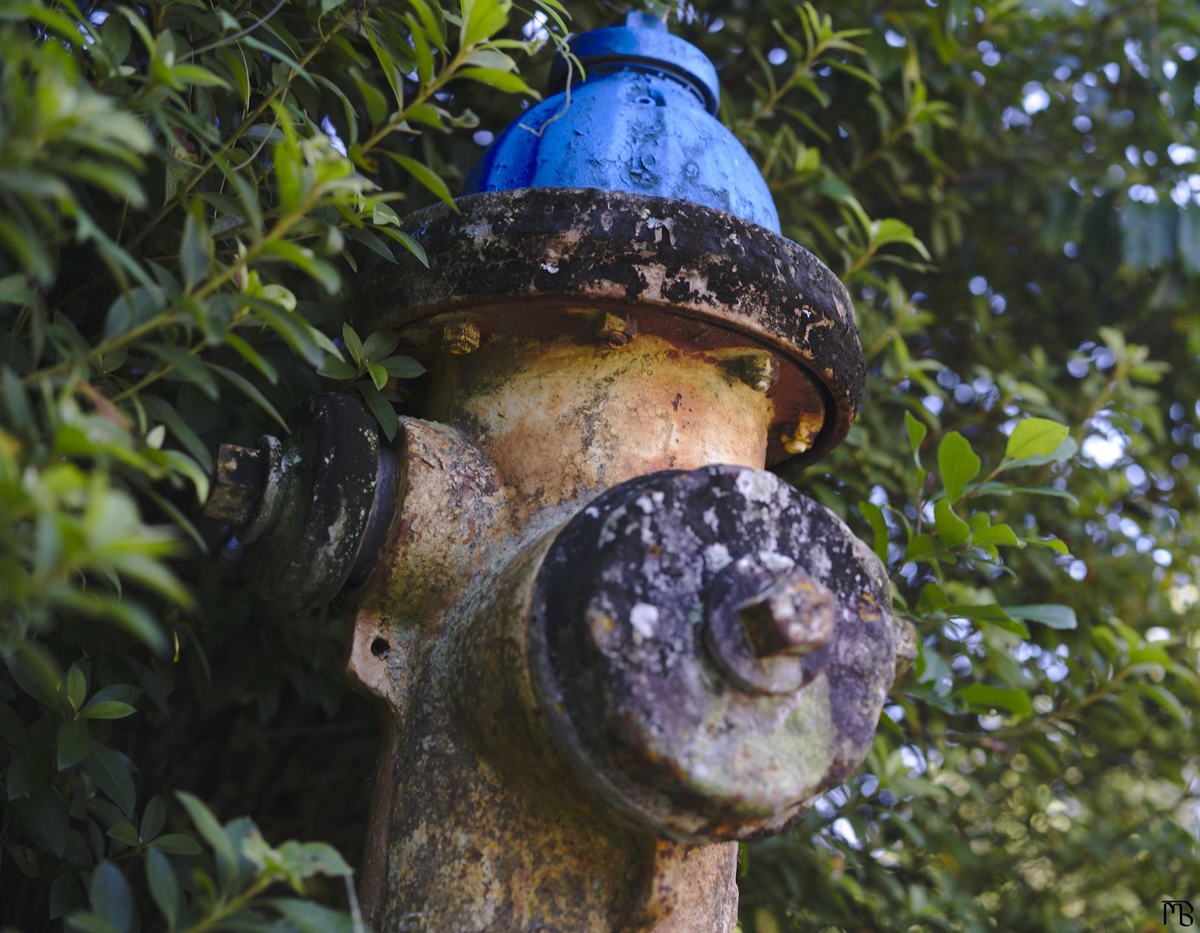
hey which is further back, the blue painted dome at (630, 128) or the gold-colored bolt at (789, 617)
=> blue painted dome
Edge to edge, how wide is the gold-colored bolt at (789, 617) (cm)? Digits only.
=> 3
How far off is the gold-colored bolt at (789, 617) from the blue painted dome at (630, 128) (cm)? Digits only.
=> 28
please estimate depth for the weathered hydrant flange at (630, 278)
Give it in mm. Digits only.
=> 806
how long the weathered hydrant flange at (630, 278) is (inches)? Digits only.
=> 9
